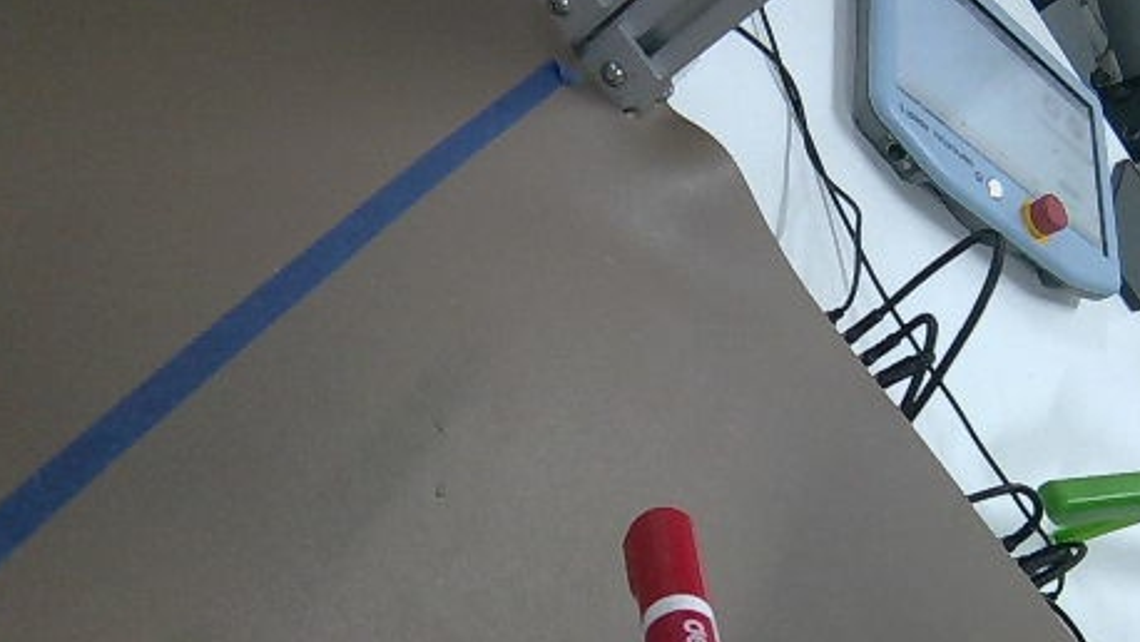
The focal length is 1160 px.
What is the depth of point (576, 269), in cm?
41.3
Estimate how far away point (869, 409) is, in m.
0.511
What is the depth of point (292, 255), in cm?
33.5
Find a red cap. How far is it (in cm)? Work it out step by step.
Location: (658, 546)
Endpoints: (625, 564), (698, 549)
Size in pixels = √((698 - 625)² + (564 - 549)²) = 75 px
Actual size ≈ 1.5 cm
Depth = focal length · actual size / size in pixels = 1160 · 1.5 / 75 = 23.2 cm
